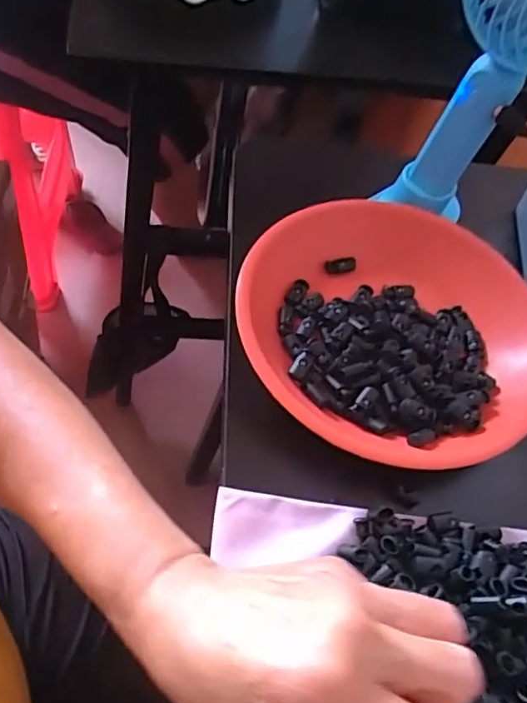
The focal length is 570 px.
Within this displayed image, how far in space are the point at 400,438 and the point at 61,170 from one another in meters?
1.09

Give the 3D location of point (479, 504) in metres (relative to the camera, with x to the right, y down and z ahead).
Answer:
(0.127, 0.098, 0.376)

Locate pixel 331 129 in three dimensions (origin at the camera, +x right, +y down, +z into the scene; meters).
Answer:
(0.068, -0.260, 0.772)

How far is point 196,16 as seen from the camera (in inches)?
22.02

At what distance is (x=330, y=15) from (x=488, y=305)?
368 millimetres

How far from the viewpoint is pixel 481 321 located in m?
0.43

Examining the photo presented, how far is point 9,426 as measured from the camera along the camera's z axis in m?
0.26

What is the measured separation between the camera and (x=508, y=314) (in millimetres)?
422

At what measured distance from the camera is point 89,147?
4.285 ft

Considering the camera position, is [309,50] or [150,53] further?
[309,50]

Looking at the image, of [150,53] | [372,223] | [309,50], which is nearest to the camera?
[372,223]

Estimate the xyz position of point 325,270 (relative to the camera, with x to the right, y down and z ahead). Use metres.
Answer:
(0.036, -0.052, 0.432)

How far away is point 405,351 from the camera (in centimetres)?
38.6

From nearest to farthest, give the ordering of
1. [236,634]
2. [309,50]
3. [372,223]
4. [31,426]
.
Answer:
[236,634] → [31,426] → [372,223] → [309,50]

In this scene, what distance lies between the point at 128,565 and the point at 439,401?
219 mm

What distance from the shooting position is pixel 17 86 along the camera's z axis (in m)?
0.85

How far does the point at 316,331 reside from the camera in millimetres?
390

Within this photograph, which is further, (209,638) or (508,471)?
(508,471)

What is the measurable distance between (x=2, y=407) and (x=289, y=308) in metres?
0.20

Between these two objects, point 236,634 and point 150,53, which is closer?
point 236,634

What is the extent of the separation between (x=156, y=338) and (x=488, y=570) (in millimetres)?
711

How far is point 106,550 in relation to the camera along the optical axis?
9.28 inches

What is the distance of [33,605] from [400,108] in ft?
2.19
